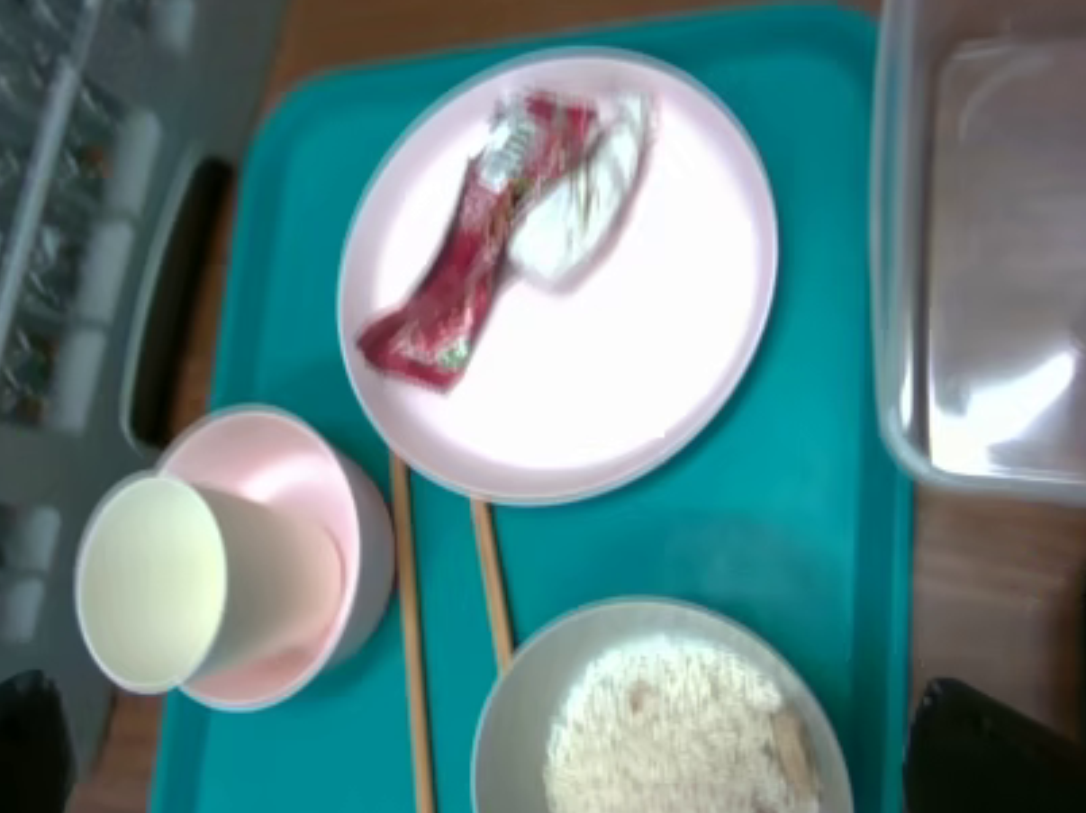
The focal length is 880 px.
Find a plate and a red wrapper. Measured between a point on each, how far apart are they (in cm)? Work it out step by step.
Plate: at (609, 363), depth: about 34.6 cm
Red wrapper: at (417, 341), depth: about 37.1 cm
Offset across the image: about 7.8 cm
Depth offset = 37.1 - 34.6 = 2.5 cm
Distance = sqrt(offset across the image^2 + depth offset^2) = sqrt(7.8^2 + 2.5^2) = 8.2 cm
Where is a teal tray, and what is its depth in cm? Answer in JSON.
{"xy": [757, 530], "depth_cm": 31.6}
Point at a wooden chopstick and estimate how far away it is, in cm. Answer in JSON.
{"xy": [398, 468], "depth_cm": 38.1}
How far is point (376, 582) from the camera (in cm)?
35.0
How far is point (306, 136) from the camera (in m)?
0.440
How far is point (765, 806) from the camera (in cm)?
28.6
